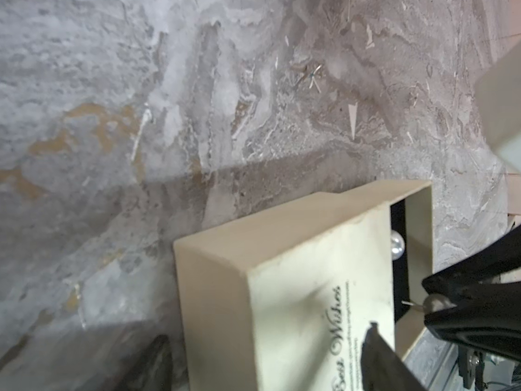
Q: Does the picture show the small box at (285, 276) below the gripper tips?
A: No.
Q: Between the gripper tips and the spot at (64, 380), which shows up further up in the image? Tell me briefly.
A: In the image, the gripper tips appear further up.
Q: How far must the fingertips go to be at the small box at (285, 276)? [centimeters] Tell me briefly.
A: The gap between the jaw tips and the small box at (285, 276) is about 2.8 centimeters.
